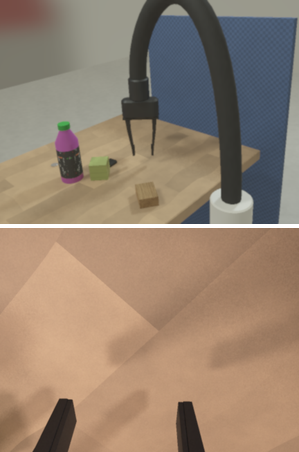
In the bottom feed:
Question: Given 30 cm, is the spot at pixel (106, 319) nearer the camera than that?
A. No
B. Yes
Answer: B

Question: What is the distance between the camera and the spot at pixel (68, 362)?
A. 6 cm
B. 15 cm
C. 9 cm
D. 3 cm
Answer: B

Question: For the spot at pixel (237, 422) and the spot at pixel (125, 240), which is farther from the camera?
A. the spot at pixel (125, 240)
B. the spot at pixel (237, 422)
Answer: B

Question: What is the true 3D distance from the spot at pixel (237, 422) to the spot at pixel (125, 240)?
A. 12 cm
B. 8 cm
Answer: A

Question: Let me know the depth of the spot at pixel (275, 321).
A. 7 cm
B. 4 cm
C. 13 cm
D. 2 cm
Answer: C

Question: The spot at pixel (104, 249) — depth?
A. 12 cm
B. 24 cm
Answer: A

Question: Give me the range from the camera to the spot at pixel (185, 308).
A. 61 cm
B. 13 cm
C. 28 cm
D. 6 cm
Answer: B

